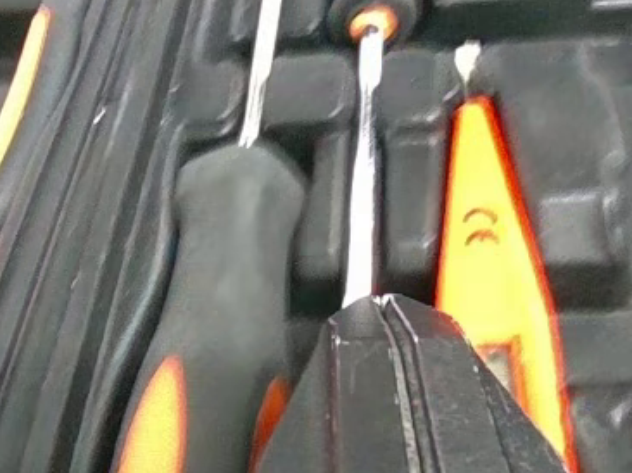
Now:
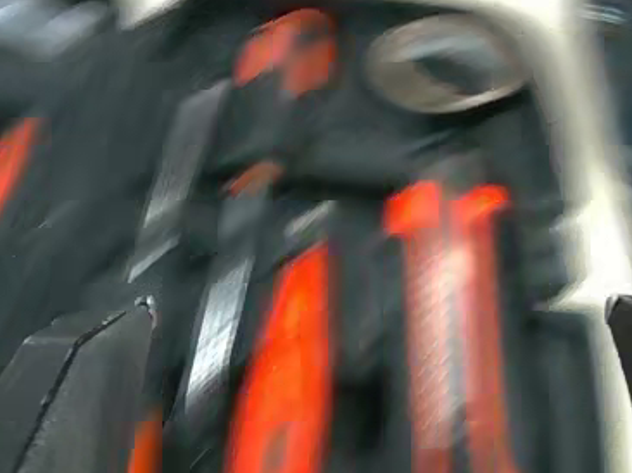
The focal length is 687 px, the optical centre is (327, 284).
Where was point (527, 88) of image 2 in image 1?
out of view
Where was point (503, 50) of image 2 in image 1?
out of view
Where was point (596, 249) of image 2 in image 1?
out of view
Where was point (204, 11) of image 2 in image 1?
out of view
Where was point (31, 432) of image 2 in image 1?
on the gripper
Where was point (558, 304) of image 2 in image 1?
out of view
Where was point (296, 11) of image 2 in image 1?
out of view
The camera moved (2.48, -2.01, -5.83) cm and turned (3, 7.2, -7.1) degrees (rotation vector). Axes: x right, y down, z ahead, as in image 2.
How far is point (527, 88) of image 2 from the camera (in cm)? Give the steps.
Match in image 1: out of view, so can't triangulate
Depth ≈ 24.1 cm
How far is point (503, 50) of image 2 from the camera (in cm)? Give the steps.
Match in image 1: out of view, so can't triangulate
Depth ≈ 25.3 cm
